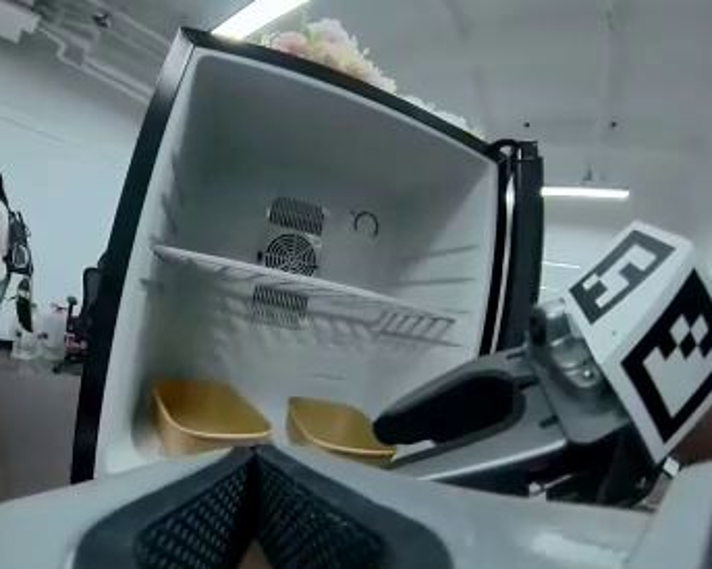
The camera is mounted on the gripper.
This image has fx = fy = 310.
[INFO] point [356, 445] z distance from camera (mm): 400
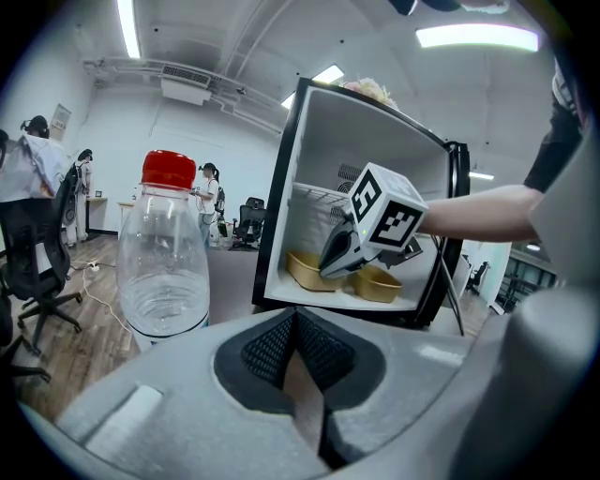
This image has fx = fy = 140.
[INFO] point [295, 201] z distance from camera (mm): 427
